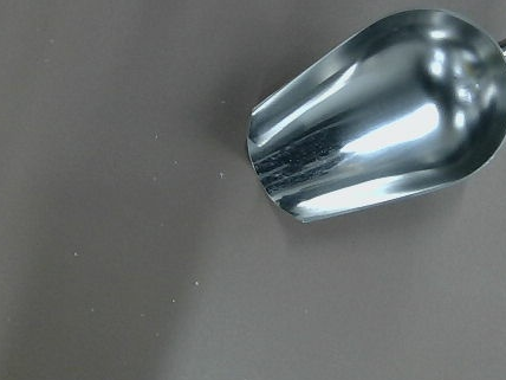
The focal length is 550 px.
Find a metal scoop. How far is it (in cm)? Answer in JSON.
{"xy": [406, 108], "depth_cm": 30.9}
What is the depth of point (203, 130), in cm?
32.2
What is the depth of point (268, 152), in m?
0.316
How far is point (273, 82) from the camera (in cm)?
32.8
